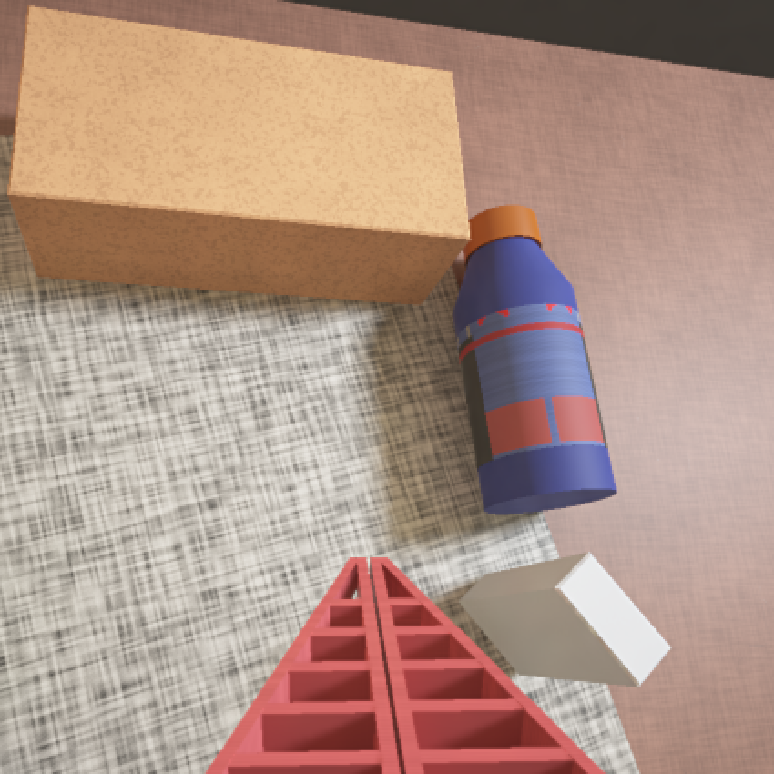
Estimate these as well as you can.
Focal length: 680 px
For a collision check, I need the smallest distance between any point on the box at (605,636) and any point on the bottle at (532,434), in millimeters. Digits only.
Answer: 22
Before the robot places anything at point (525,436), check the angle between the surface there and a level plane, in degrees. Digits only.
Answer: 41
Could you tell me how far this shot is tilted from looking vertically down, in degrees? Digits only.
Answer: 27
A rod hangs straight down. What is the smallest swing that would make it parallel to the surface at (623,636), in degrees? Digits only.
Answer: 90
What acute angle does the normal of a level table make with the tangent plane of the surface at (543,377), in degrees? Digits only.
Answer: 73
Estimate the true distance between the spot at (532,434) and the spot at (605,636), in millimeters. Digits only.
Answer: 70
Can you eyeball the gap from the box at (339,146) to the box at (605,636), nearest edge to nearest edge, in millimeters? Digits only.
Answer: 110
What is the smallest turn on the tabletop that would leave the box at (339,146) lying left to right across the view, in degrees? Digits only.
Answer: 4
